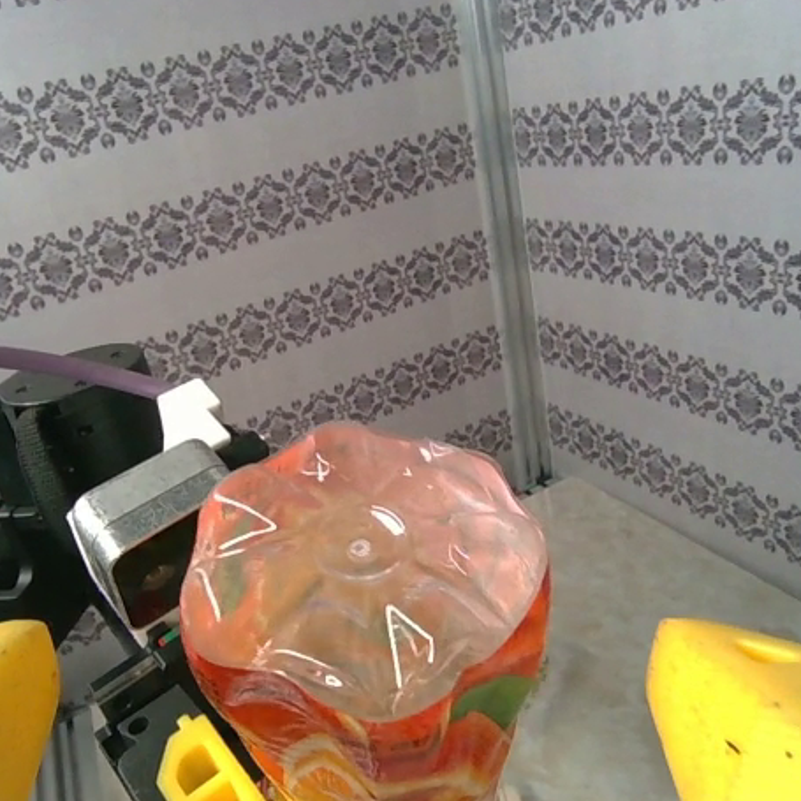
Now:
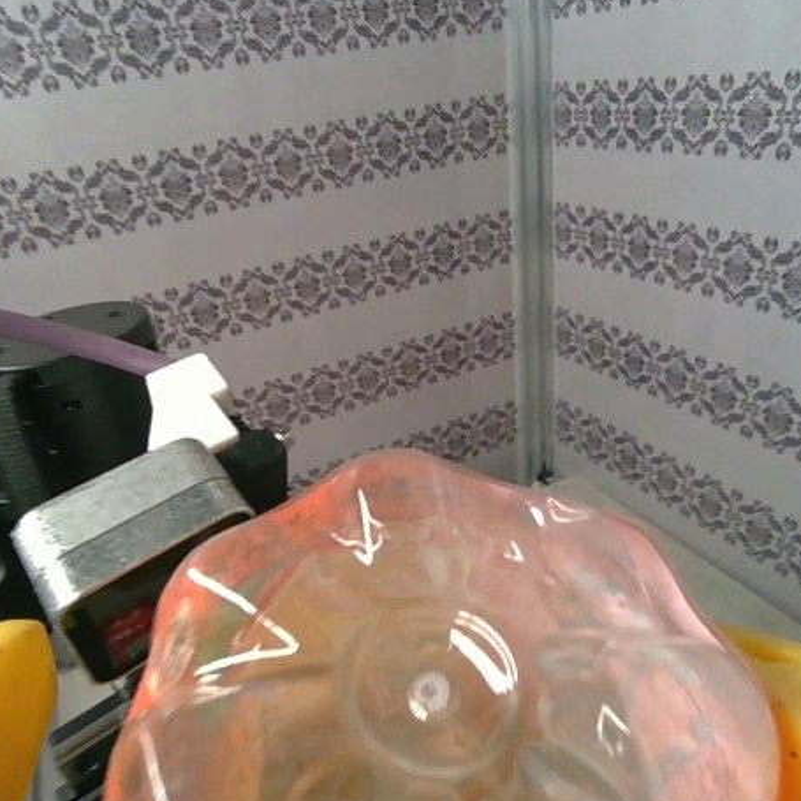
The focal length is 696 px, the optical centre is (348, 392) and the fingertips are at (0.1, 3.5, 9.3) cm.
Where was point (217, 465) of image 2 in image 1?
[217, 457]
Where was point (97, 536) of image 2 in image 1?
[134, 508]
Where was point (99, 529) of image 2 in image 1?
[135, 503]
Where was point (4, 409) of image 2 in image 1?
[32, 435]
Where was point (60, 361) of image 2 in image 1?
[77, 394]
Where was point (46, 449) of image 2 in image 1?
[66, 467]
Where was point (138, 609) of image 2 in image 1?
[163, 566]
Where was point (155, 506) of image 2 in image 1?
[175, 486]
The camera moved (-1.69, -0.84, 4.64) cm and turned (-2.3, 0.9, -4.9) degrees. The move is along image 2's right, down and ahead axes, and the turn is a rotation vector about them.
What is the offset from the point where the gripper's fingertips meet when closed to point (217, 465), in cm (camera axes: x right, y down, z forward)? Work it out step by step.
Match in image 1: (217, 457)
Lens distortion: small
Corrected for the turn = (217, 457) rotated by (2.3, -0.9, 4.9) degrees = (202, 417)
Disparity in y = 417 − 465 = -48 px
Pixels from centre = 417 − 392 = 25 px
Depth = (focal length × move down − pixels from centre × move ahead) / disparity = (696 × (-0.84) − 25 × 4.64) / (-48) = (-584.64 − 116) / (-48) = -700.64 / (-48) = 14.6 cm
Right of the camera = (x − centre x) × depth / focal length = (217 − 348) × 14.6 / 696 = -2.7 cm
Down from the camera = (y − centre y) × depth / focal length = (465 − 392) × 14.6 / 696 = 1.5 cm
From the fingertips = (right, down, depth) − fingertips = (-2.7, 1.5, 14.6) − (0.1, 3.5, 9.3) = (-2.8, -2.0, 5.3) cm
Between the fingers? no
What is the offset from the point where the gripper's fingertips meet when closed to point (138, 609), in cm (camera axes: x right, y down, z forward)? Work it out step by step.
Match in image 1: (163, 566)
Lens distortion: small
Corrected for the turn = (163, 566) rotated by (2.3, -0.9, 4.9) degrees = (140, 521)
Disparity in y = 521 − 609 = -88 px
Pixels from centre = 521 − 392 = 129 px
Depth = (focal length × move down − pixels from centre × move ahead) / disparity = (696 × (-0.84) − 129 × 4.64) / (-88) = (-584.64 − 598.56) / (-88) = -1183.2 / (-88) = 13.4 cm
Right of the camera = (x − centre x) × depth / focal length = (138 − 348) × 13.4 / 696 = -4.0 cm
Down from the camera = (y − centre y) × depth / focal length = (609 − 392) × 13.4 / 696 = 4.2 cm
From the fingertips = (right, down, depth) − fingertips = (-4.0, 4.2, 13.4) − (0.1, 3.5, 9.3) = (-4.1, 0.7, 4.1) cm
Between the fingers? no
